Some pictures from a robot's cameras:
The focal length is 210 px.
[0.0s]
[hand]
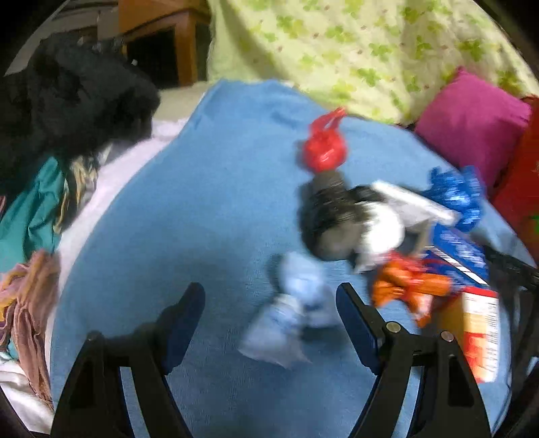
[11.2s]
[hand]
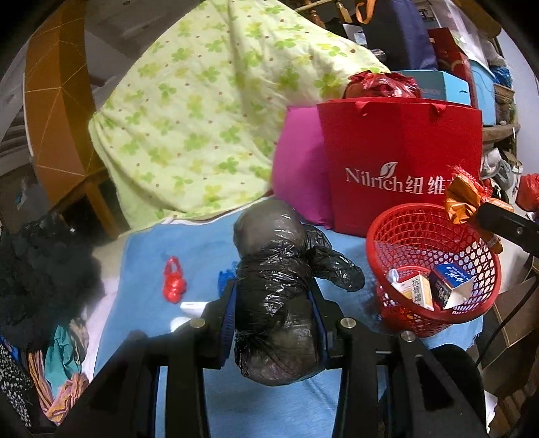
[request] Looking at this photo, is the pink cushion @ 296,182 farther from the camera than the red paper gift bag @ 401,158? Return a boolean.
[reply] True
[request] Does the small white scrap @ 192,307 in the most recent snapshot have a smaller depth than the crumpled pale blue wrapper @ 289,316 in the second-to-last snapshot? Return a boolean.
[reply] False
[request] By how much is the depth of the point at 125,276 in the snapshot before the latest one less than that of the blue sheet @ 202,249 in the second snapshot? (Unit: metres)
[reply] 0.487 meters.
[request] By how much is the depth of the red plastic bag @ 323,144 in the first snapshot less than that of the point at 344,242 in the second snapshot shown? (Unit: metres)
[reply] 0.237 meters.
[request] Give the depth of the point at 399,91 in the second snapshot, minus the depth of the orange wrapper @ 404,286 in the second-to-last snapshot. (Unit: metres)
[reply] 0.208 meters.
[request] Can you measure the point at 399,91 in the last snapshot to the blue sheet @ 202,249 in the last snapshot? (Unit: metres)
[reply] Approximately 0.740 meters.
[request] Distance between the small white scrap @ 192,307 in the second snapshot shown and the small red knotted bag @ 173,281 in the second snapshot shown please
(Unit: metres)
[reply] Approximately 0.125 meters.
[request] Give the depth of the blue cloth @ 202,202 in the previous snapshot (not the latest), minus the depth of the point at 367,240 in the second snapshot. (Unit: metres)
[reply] -0.043 meters.
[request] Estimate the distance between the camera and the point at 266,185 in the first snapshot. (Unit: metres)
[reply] Approximately 0.254 meters.
